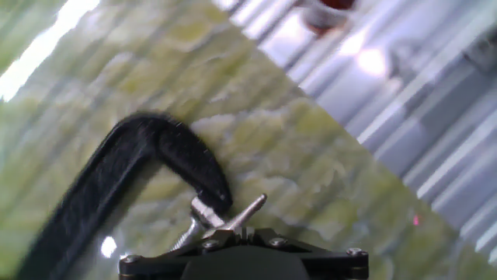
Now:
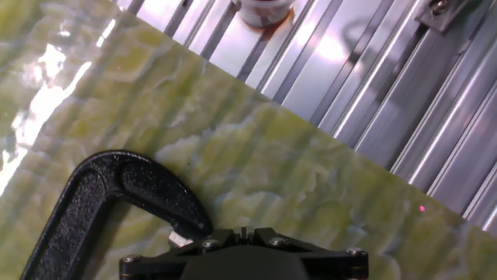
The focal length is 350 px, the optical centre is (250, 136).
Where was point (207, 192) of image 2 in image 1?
[232, 168]
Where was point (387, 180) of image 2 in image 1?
[397, 188]
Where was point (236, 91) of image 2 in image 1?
[278, 81]
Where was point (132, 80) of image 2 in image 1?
[186, 51]
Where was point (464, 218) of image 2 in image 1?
[461, 236]
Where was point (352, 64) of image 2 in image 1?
[389, 78]
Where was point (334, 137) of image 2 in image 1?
[358, 140]
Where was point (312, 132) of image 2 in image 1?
[339, 132]
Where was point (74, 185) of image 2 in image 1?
[113, 139]
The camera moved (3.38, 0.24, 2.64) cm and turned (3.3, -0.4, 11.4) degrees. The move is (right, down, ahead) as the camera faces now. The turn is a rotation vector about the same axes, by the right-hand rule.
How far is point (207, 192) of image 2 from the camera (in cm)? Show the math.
In image 1: (232, 168)
Lens distortion: small
Corrected for the turn = (232, 168) rotated by (-3.3, 0.4, -11.4) degrees = (243, 191)
Disparity in x = 243 - 207 = 36 px
Pixels from centre = 243 - 250 = -7 px
Depth = (focal length · move right - pixels from centre · move ahead) / disparity = (350 · 3.38 - (-7) · 2.64) / 36 = (1183 - (-18.48)) / 36 = 1201.48 / 36 = 33.4 cm
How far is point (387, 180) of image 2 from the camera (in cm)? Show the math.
In image 1: (397, 188)
Lens distortion: small
Corrected for the turn = (397, 188) rotated by (-3.3, 0.4, -11.4) degrees = (411, 178)
Disparity in x = 411 - 387 = 24 px
Pixels from centre = 411 - 250 = 161 px
Depth = (focal length · move right - pixels from centre · move ahead) / disparity = (350 · 3.38 - 161 · 2.64) / 24 = (1183 - 425.04) / 24 = 757.96 / 24 = 31.6 cm
